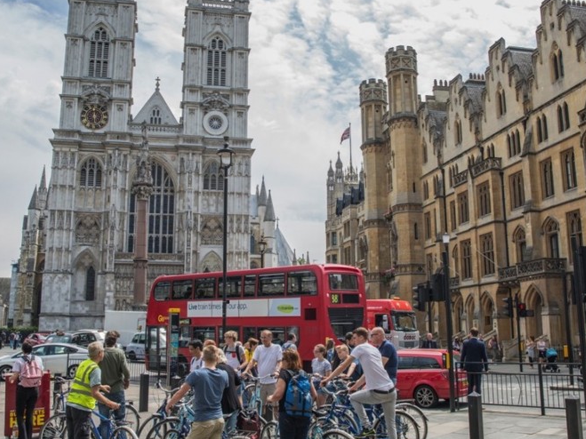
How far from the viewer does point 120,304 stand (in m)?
58.9

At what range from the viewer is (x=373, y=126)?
47.0 meters

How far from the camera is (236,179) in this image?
2543 inches

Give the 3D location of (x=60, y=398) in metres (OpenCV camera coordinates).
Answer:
(-4.34, 3.34, 11.39)

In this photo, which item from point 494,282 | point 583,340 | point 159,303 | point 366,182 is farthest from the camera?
point 366,182

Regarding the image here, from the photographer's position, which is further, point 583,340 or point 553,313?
point 553,313

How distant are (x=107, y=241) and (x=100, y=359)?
53.9m

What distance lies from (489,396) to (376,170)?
32.1m

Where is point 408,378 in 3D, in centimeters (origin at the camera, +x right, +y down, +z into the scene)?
(288, 395, 1517)

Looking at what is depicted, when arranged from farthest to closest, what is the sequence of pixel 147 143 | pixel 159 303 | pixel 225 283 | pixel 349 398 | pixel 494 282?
pixel 147 143 → pixel 494 282 → pixel 159 303 → pixel 225 283 → pixel 349 398

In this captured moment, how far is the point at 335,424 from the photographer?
8.48 metres

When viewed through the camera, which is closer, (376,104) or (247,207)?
(376,104)

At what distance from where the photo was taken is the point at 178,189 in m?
63.3

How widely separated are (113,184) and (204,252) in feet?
37.5

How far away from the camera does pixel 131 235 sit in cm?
6246

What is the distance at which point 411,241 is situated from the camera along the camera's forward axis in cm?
4113

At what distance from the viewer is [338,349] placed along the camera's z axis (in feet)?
36.2

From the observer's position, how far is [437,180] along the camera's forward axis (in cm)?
3988

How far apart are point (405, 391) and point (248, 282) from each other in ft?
26.3

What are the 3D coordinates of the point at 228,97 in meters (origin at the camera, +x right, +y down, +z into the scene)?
(-7.00, -13.37, 66.62)

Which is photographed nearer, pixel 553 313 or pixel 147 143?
pixel 553 313

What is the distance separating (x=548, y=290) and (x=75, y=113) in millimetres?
51004

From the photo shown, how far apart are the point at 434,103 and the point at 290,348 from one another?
39964 millimetres
